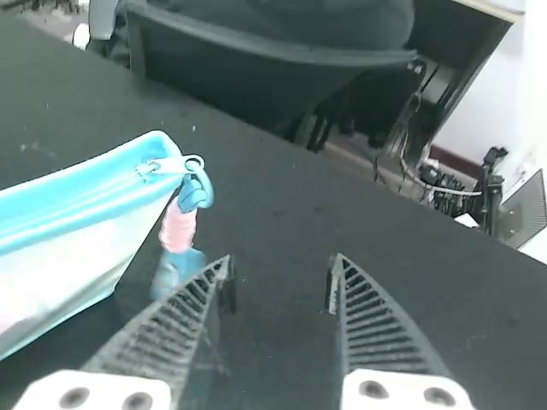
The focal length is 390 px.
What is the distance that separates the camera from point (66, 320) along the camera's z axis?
0.310 m

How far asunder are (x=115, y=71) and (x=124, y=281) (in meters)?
0.320

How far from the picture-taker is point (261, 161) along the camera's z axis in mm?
466

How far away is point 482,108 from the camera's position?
1.359m

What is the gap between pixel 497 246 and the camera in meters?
0.448

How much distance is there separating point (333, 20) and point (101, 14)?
0.460 meters

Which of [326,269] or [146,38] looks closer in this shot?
[326,269]

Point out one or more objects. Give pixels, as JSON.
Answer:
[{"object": "charm", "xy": [178, 229]}, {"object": "pouch", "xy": [69, 225]}]

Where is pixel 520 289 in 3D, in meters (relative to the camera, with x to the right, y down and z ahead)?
(0.269, 0.094, 0.416)

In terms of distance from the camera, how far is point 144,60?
0.559 m

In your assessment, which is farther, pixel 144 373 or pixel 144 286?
pixel 144 286

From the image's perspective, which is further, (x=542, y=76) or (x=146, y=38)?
(x=542, y=76)

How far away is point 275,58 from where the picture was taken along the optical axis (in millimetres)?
535

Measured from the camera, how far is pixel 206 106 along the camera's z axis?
514mm

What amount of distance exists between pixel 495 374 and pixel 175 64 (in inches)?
20.89

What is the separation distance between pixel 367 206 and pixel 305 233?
9.1cm

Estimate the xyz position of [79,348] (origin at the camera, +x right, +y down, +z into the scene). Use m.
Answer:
(-0.146, 0.113, 0.298)

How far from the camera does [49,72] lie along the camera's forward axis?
1.640 ft
